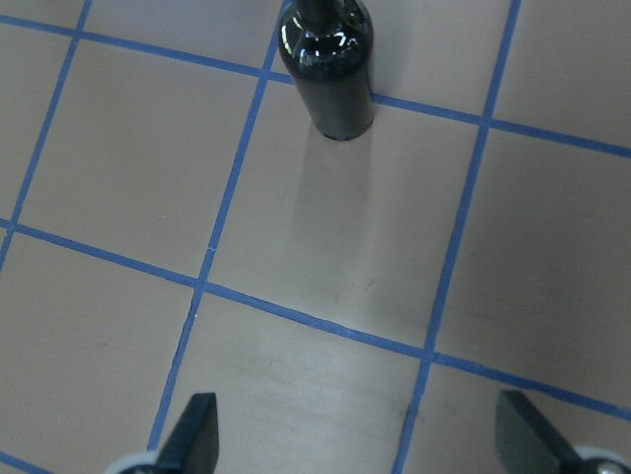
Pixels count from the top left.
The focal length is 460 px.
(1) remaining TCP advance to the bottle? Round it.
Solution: Roughly 0.17 m.
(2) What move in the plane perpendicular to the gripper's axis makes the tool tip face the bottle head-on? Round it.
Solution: Go 0.01 m left and 0.18 m up.
